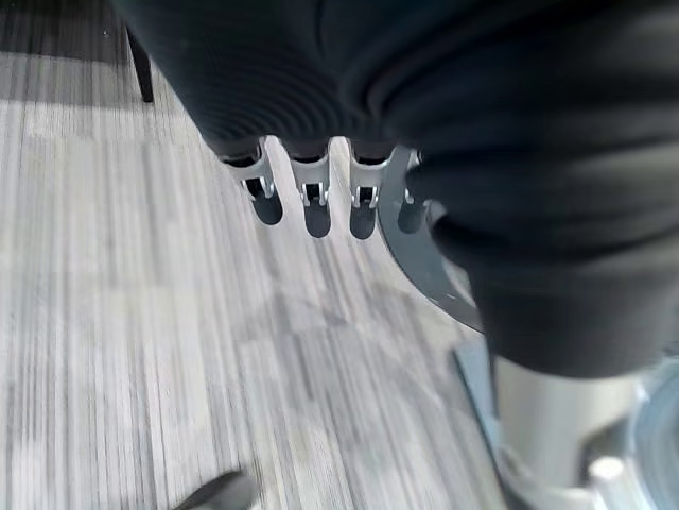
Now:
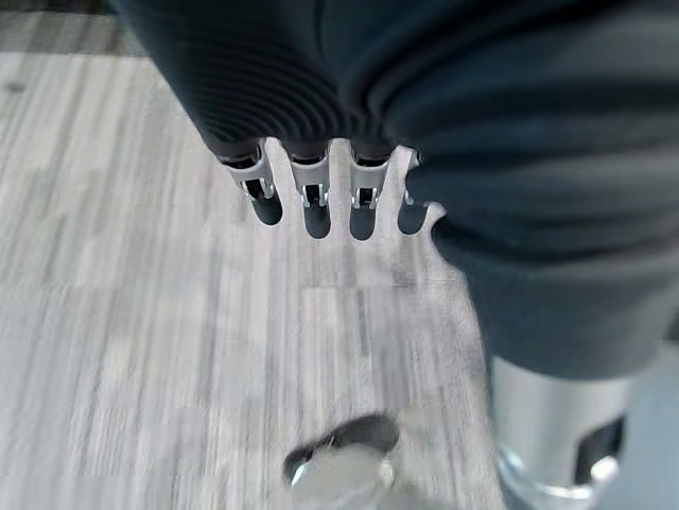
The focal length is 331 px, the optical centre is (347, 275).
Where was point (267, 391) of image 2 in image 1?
[219, 462]
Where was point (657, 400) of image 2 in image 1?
hidden
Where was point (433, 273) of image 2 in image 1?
[358, 310]
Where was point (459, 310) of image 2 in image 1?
[386, 337]
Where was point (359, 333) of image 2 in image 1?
[302, 378]
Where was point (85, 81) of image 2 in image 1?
out of view
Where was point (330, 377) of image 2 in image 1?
[281, 430]
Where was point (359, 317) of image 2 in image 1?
[299, 362]
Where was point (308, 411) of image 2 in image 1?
[264, 471]
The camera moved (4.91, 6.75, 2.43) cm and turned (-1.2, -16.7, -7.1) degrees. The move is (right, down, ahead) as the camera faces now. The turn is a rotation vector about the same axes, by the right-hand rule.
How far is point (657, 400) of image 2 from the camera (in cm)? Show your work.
Same point in image 1: hidden, so can't triangulate
Depth by eye ~ 37.8 cm
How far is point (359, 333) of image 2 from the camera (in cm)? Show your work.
Same point in image 1: (302, 378)
Lens distortion: small
Corrected for the turn = (302, 378) rotated by (1.2, 16.7, 7.1) degrees = (387, 370)
Disparity in y = 370 - 333 = 37 px
Pixels from centre = 370 - 275 = 95 px
Depth = (focal length * move down - pixels from centre * move ahead) / disparity = (331 * 6.75 - 95 * 2.43) / 37 = (2234.25 - 230.85) / 37 = 2003.4 / 37 = 54.1 cm
